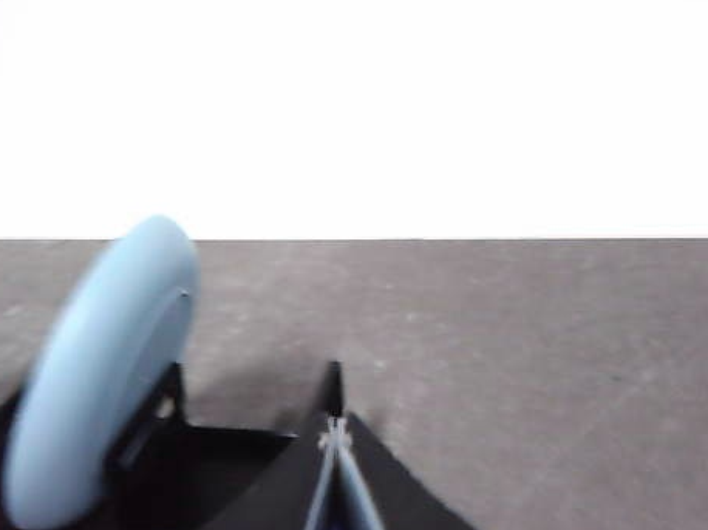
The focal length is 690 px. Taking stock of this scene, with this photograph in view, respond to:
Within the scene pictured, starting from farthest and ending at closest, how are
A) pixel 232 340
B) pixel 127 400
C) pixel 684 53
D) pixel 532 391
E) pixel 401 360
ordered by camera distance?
pixel 684 53
pixel 232 340
pixel 401 360
pixel 532 391
pixel 127 400

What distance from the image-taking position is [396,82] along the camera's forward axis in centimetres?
78.6

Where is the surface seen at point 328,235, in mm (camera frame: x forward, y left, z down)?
(875, 32, -37)

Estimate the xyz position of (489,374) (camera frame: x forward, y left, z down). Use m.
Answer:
(0.572, -0.111, 0.090)

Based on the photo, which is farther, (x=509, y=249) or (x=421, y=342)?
(x=509, y=249)

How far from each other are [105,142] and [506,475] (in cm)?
65.3

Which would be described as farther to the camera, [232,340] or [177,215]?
[177,215]

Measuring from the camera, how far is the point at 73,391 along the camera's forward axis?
33.3 cm

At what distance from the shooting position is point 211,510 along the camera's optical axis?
441mm

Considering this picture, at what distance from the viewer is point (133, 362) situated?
374mm

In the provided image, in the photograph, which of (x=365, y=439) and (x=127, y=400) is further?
(x=127, y=400)

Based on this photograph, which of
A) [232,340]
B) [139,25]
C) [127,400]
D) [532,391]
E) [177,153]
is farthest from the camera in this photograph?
[177,153]

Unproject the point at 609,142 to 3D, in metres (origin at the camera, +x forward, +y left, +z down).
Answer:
(0.774, -0.278, -0.132)

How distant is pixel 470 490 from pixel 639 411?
151 millimetres

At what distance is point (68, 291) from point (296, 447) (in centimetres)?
73.8

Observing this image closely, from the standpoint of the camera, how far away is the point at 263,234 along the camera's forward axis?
34.98 inches

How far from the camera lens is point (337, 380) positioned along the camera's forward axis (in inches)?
18.06

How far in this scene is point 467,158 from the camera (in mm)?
807

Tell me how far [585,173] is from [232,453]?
0.515 metres

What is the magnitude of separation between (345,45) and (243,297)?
0.300m

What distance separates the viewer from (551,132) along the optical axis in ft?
2.560

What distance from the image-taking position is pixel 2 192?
3.042 feet

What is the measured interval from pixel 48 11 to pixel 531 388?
68.4 centimetres
